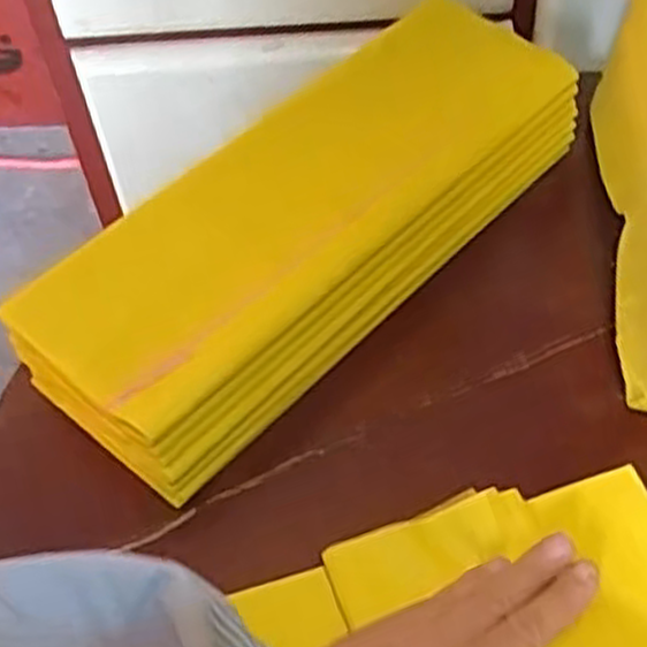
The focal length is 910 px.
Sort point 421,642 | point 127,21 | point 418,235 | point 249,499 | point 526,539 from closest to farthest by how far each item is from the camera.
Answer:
point 421,642, point 526,539, point 249,499, point 418,235, point 127,21

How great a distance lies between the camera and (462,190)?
532mm

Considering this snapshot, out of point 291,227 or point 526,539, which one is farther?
point 291,227

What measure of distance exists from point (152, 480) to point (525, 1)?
473mm

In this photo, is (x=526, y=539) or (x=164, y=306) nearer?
(x=526, y=539)

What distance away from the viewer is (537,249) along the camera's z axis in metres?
0.565

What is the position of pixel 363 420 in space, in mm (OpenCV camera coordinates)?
(22, 54, 495)

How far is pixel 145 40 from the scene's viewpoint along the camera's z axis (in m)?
0.709

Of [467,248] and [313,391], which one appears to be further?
[467,248]

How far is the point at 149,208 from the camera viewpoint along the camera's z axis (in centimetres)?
50.3

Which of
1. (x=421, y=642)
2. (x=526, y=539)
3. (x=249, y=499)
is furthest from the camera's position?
(x=249, y=499)

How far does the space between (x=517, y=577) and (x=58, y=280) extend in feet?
0.940

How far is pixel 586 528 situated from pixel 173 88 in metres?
0.480

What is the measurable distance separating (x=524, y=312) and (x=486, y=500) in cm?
15.0

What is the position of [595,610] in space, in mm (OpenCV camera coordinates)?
(120, 127, 388)

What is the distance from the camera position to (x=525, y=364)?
1.685 feet

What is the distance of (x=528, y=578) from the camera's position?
0.393 metres

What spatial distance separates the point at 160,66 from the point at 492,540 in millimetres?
474

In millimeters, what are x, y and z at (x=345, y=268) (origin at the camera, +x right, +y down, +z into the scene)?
(12, -28, 476)

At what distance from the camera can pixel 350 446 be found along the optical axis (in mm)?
487

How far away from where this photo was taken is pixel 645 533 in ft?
1.372

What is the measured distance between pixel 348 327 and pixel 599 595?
19.5 centimetres

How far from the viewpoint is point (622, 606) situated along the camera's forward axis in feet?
1.286
